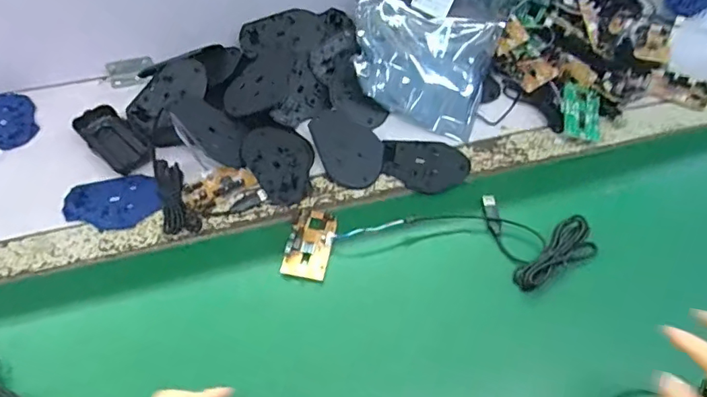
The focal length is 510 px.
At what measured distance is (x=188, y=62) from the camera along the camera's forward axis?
64.7cm

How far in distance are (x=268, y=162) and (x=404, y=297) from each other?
225mm

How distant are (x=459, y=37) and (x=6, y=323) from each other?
628 mm

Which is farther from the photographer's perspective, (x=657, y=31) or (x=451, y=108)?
(x=657, y=31)

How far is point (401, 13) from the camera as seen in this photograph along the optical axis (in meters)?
0.674

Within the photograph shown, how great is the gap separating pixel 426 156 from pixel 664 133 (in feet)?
1.020

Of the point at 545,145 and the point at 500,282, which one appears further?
the point at 545,145

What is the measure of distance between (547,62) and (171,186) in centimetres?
50.4

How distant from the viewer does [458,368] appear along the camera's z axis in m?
0.463

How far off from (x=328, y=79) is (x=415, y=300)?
0.315 metres

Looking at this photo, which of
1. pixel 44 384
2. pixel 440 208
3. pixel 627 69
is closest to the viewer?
pixel 44 384

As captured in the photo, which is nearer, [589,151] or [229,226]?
[229,226]

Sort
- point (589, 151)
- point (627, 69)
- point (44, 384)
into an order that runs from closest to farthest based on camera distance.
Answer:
1. point (44, 384)
2. point (589, 151)
3. point (627, 69)

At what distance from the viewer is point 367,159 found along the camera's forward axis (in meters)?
0.604

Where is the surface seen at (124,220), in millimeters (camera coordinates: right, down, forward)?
(-252, 24, 562)

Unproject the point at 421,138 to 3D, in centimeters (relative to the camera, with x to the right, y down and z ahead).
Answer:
(8.5, -7.5, 63.5)

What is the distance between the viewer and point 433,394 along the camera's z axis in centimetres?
45.6

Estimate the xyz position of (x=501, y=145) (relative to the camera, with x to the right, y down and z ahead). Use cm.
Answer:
(18.2, -6.5, 62.7)

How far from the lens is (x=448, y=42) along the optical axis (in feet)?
2.284

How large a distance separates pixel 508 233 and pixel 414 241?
0.101m

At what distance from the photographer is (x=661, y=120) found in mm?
659

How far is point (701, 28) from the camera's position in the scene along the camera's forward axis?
2.553 feet

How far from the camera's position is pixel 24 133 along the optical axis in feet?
2.128
